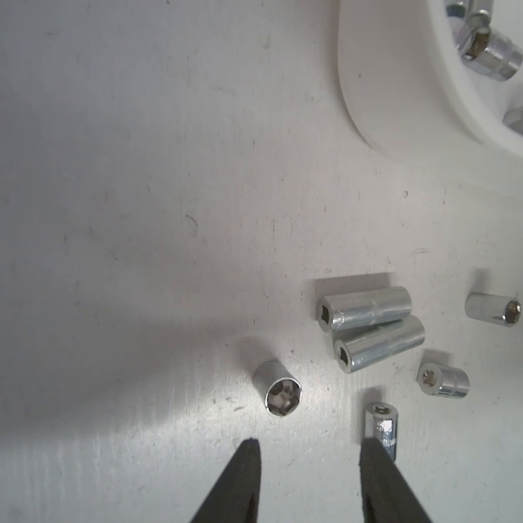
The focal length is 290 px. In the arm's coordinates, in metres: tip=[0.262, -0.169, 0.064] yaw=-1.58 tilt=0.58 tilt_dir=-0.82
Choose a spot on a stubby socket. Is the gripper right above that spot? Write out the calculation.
Stubby socket: pixel (280, 388)
Spot straight below the gripper: (253, 389)
Gap right in the picture: about 0.012 m
Gap up in the picture: about 0.000 m
Picture right, in the arm's axes = (cos(yaw), sin(yaw)) = (cos(-1.58), sin(-1.58)) = (-0.009, -1.000)
Picture up, in the arm's axes = (-sin(yaw), cos(yaw)) = (1.000, -0.009)
Move = gap right * picture right + gap up * picture up = 0.012 * (-0.009, -1.000) + 0.000 * (1.000, -0.009) = (0.000, -0.012) m
New position = tip + move = (0.262, -0.169) + (0.000, -0.012) = (0.262, -0.181) m
Length of the move = sqrt(0.000^2 + (-0.012)^2) = 0.012 m
Lined up (within 0.02 m)? 0.012 < 0.02, so yes
